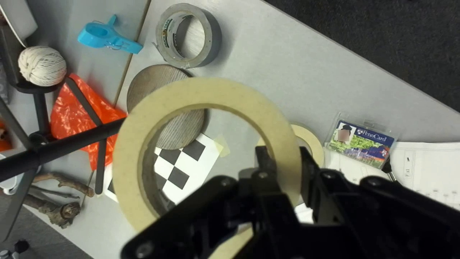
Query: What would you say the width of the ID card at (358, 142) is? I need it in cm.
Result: about 5.5 centimetres
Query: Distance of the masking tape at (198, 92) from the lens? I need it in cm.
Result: about 14.9 centimetres
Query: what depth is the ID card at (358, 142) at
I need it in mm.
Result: about 438 millimetres
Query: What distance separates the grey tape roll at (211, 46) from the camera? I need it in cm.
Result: about 43.0 centimetres
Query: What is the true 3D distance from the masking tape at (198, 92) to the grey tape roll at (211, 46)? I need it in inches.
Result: about 12.0 inches
